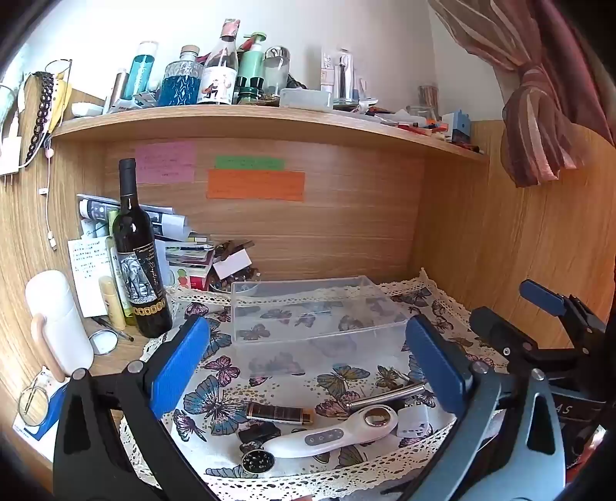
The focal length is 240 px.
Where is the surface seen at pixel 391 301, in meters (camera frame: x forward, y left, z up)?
(0.366, -0.137, -0.086)

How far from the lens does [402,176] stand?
53.9cm

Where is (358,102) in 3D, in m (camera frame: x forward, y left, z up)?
(0.255, -0.064, 0.186)

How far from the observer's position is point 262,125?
0.295 m

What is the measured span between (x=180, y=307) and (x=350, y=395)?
32.7 cm

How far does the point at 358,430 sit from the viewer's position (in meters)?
0.190

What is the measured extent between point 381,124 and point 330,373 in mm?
350

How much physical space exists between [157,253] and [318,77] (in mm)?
483

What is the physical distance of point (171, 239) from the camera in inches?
15.13

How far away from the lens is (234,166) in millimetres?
445

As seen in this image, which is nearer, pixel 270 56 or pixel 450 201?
pixel 270 56

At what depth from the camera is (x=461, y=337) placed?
37.8 cm

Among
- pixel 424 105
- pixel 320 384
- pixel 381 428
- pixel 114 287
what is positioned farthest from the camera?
pixel 424 105

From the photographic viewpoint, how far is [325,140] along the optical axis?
16.44 inches

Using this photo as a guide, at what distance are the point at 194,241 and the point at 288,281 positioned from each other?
0.194m

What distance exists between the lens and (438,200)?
49.8 cm

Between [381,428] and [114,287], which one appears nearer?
[381,428]

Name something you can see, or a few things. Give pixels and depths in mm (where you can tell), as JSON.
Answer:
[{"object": "white flask", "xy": [58, 320]}, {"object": "dark wine bottle", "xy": [140, 263], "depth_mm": 280}, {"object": "round lens", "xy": [377, 417], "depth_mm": 201}, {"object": "round black disc", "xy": [257, 460]}, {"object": "cluttered shelf", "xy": [250, 123]}, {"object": "brown lighter", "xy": [278, 413], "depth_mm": 222}]
